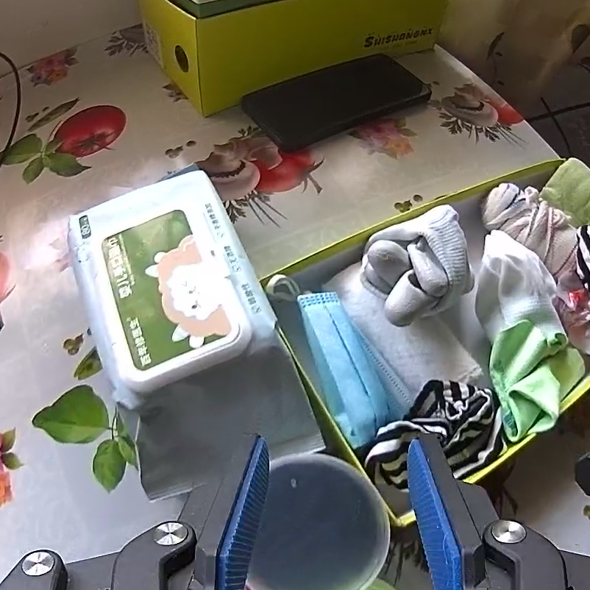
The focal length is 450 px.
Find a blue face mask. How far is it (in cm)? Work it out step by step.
Position in the image: (359, 394)
Endpoints: (300, 312), (384, 425)
Apparent span = √((384 − 300)² + (425 − 312)²) = 141 px
Actual span ≈ 7.4 cm
Depth = focal length × actual span ÷ apparent span = 450 × 7.4 ÷ 141 = 23.6 cm
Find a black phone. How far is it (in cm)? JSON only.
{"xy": [298, 112], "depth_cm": 34.1}
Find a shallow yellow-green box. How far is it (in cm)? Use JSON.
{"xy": [220, 59], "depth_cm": 29.7}
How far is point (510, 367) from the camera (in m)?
0.25
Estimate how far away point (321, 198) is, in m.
0.32
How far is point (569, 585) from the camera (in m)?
0.07
